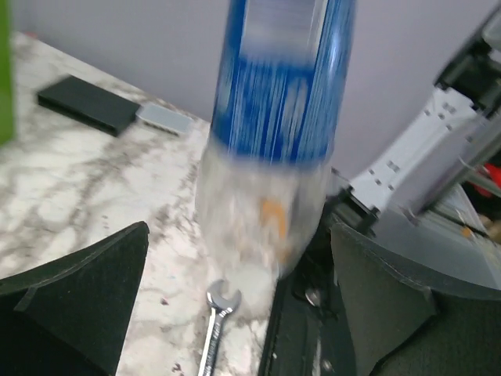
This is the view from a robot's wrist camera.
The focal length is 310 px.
The marble at column 77, row 183, left or right of the fingertips, and how much, in mm? Roughly is fine. Reply in plain English.
=> Seen from the wrist camera, the marble at column 77, row 183 is offset from the fingertips by 262 millimetres to the left.
What's the forward offset of the marble at column 77, row 183 from the fingertips along the tool axis, in mm? Roughly is fine. Reply in plain English.
=> The axial distance from the jaws to the marble at column 77, row 183 is 227 millimetres.
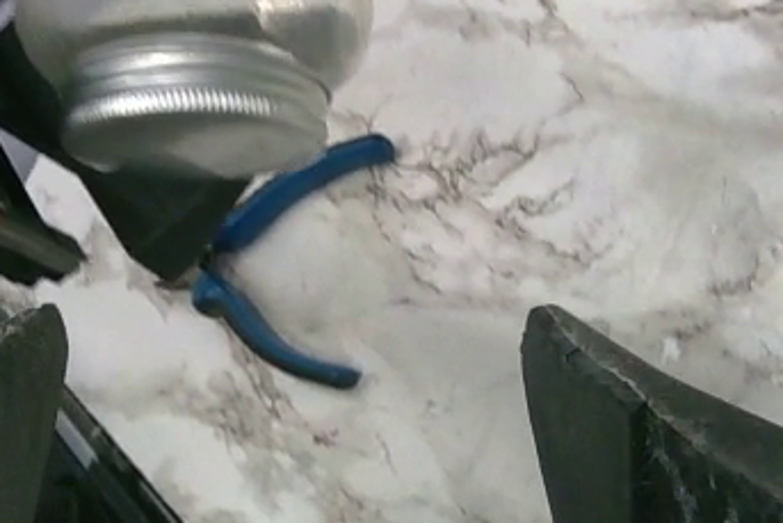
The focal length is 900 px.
The marble at column 706, row 71, left or right of the fingertips, and how much, in mm? Roughly is fine. Reply in plain English.
=> Seen from the wrist camera, the marble at column 706, row 71 is offset from the fingertips by 146 millimetres to the right.
What's the forward offset of the marble at column 706, row 71 from the fingertips along the tool axis, in mm? Roughly is fine. Reply in plain English.
=> The axial distance from the jaws to the marble at column 706, row 71 is 167 millimetres.
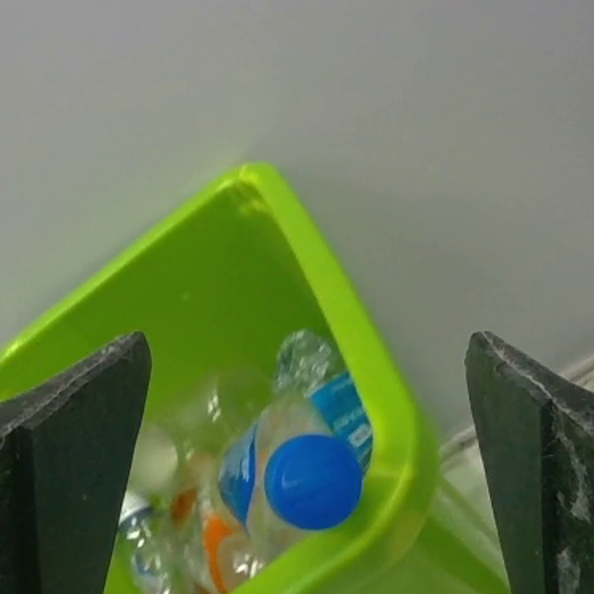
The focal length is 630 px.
The bottle at column 162, row 581, left or right of the fingertips, and how much, in mm? Roughly is fine. Reply in plain English.
=> Seen from the wrist camera, the bottle at column 162, row 581 is offset from the fingertips by 114 millimetres to the left.
What's the forward offset of the bottle at column 162, row 581 from the fingertips along the tool axis, in mm? Roughly is fine. Reply in plain English.
=> The axial distance from the jaws to the bottle at column 162, row 581 is 36 millimetres.
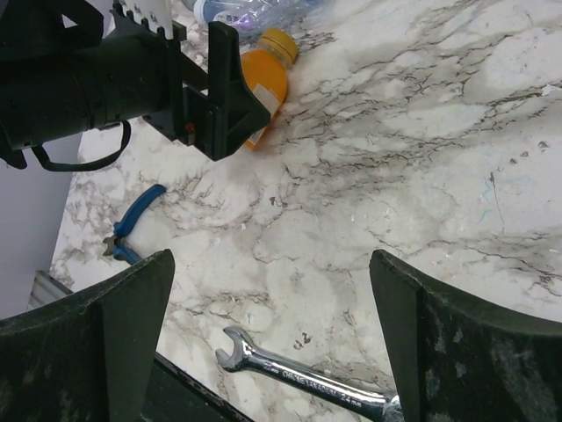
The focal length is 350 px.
The marble at column 413, row 144, left or right of the fingertips, and how much, in mm? Roughly is fine. Reply in plain English.
=> Seen from the wrist camera, the marble at column 413, row 144 is offset from the fingertips by 110 millimetres to the right.
What's the forward offset of the marble at column 413, row 144 from the fingertips along the tool axis, in mm? Roughly is fine. Reply in plain English.
=> The axial distance from the jaws to the marble at column 413, row 144 is 137 millimetres.
